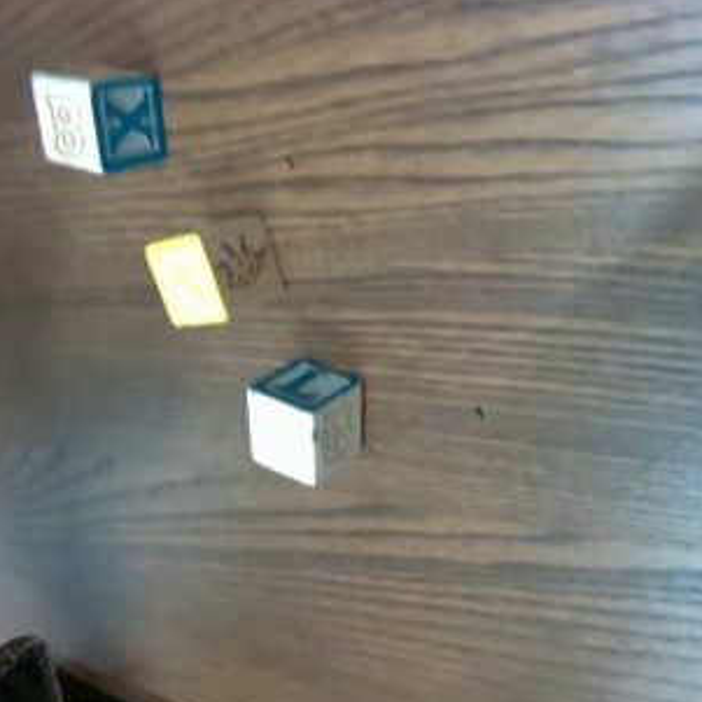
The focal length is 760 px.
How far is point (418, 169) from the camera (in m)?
0.23
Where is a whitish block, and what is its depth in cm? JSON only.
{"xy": [309, 395], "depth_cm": 26.3}
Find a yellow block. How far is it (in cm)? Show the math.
Location: (178, 255)
Edges: (170, 238), (202, 326)
Apparent size = √((202 − 170)² + (326 − 238)²) = 94 px
Actual size ≈ 3.1 cm
Distance from the camera = focal length × actual size ÷ apparent size = 760 × 3.1 ÷ 94 = 25.1 cm
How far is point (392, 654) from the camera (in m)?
0.33
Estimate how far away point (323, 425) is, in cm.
26.0
